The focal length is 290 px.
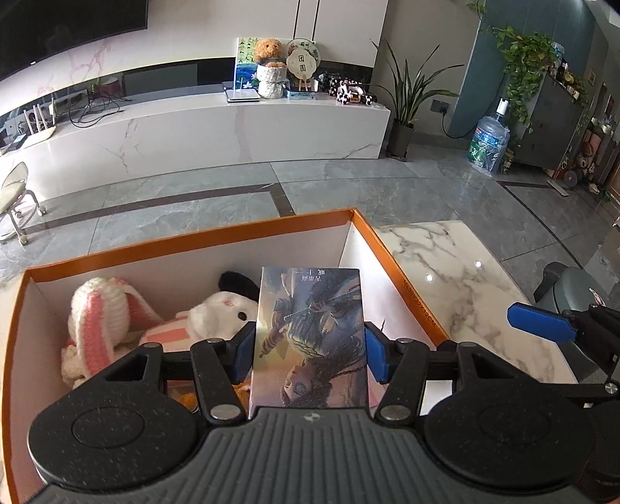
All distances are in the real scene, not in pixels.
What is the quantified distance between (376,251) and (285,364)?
127mm

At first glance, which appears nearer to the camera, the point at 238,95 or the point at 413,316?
the point at 413,316

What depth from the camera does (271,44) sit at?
1030mm

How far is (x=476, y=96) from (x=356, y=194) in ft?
4.815

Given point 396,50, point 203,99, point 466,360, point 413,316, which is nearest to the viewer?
point 466,360

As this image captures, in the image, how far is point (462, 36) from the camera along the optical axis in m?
1.272

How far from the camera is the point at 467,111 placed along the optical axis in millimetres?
1739

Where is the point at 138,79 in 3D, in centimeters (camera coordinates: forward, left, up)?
(100.3, 82.7, 86.0)

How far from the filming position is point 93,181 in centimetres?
102.2

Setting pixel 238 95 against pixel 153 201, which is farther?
pixel 238 95

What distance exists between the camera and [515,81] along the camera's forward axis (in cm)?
147.1

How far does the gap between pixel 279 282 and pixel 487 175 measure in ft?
6.913

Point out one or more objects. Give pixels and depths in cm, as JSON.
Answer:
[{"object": "orange-rimmed box", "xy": [185, 242], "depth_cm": 19.5}, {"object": "pink-and-white knitted bunny", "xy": [98, 318], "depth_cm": 14.8}, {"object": "black ear", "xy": [238, 284], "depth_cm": 22.7}, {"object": "book", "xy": [307, 338], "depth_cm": 13.1}]

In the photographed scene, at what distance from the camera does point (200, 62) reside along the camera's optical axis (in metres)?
1.074

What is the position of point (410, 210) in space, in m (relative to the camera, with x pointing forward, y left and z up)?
(1.207, -0.437, 0.212)

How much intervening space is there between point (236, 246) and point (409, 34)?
176.4 centimetres

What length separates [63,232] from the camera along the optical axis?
2.751 ft

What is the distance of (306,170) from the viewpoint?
131.3 cm
